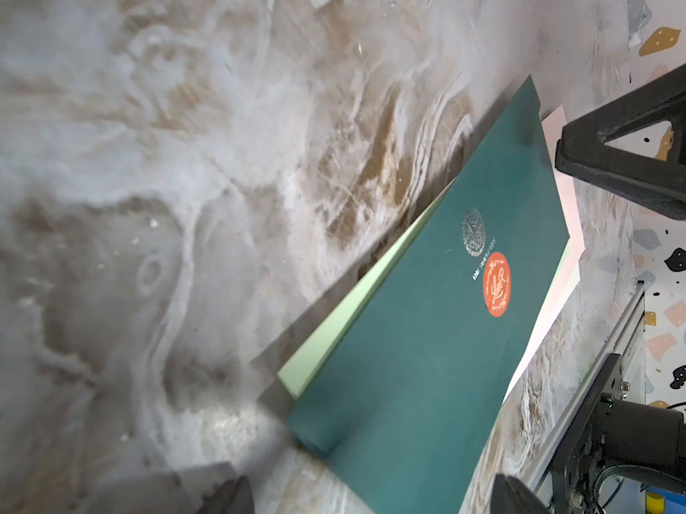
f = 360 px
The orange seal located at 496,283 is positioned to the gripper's right.
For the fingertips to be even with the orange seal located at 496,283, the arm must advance 10 cm.
